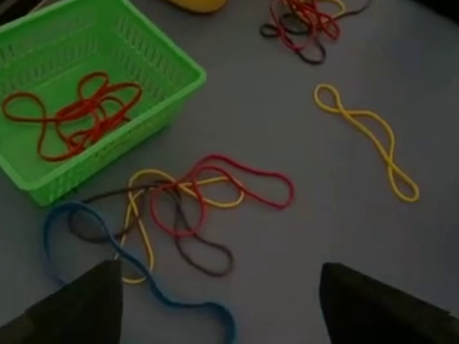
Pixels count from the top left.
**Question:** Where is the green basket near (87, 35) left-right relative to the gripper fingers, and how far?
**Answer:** Left: 9.1 centimetres.

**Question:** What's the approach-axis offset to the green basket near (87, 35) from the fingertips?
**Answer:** 25.9 centimetres.

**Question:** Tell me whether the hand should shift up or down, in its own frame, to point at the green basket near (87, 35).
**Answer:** Up.

